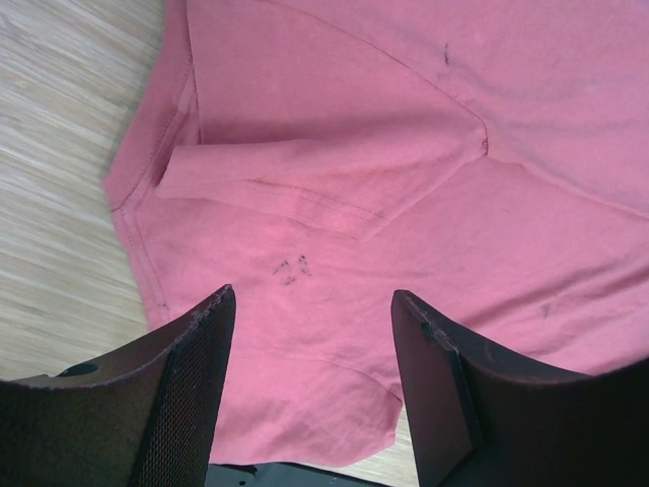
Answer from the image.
How far off is the salmon-red t-shirt at (437,171) from whoever took this picture (cm)? Leave out the unit. 28.6
Give the depth of pixel (499,220) relative to the camera. Report lengths in cm. Leave out the unit. 31.5
What's the 3D distance pixel (31,232) to the salmon-red t-shirt at (437,171) (cm)? Leave out the unit. 28.0
